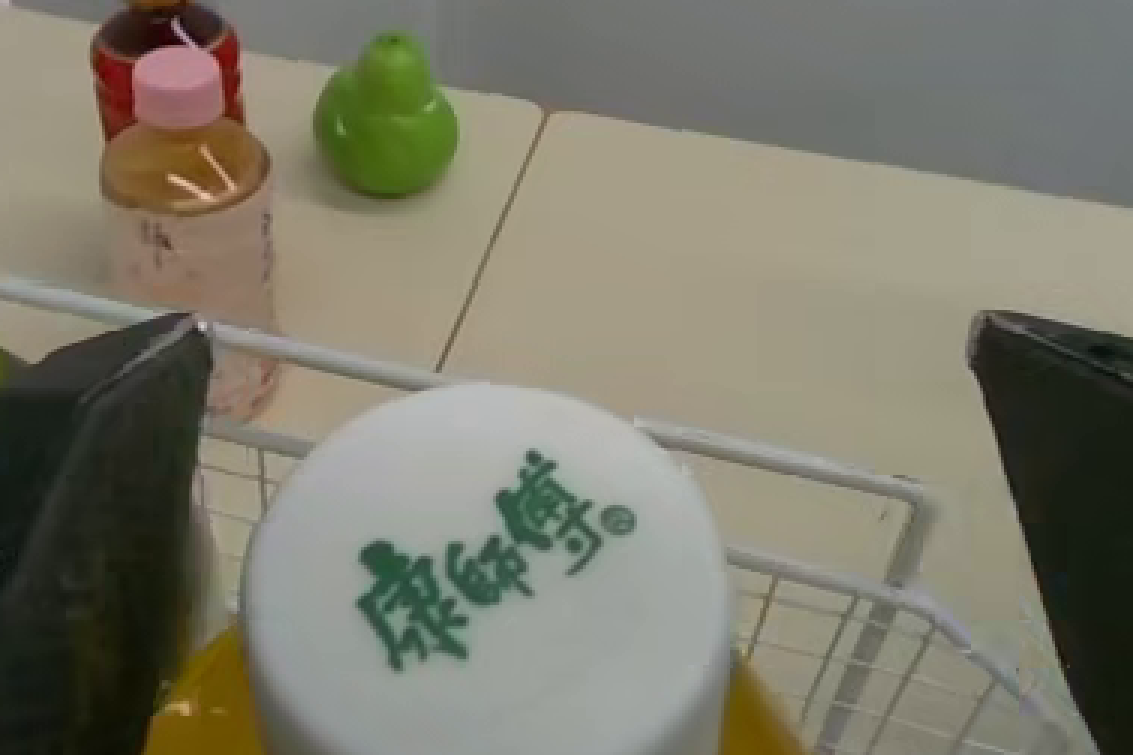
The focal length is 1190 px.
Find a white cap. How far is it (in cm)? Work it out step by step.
Position in the image: (494, 717)
Edges: (259, 704), (731, 610)
Apparent size = sqrt((731 - 259)^2 + (704 - 610)^2) = 481 px
Real size ≈ 2.7 cm
Depth = focal length * real size / apparent size = 1190 * 2.7 / 481 = 6.7 cm
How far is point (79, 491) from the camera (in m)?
0.07
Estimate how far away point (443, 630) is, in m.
0.07
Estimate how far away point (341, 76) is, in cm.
57.4
